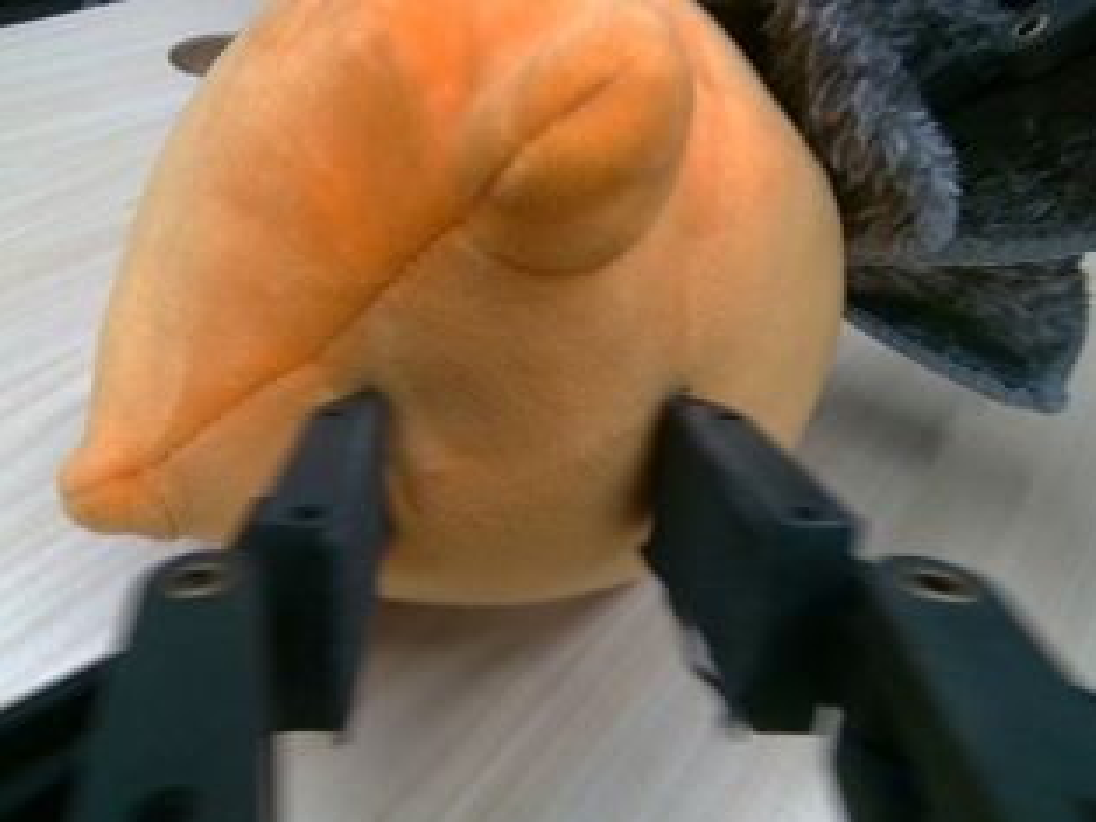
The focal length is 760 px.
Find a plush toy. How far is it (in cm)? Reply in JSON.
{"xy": [453, 229], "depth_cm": 10.8}
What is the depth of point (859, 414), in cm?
22.0
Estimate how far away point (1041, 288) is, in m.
0.16
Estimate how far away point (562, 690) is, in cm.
15.6
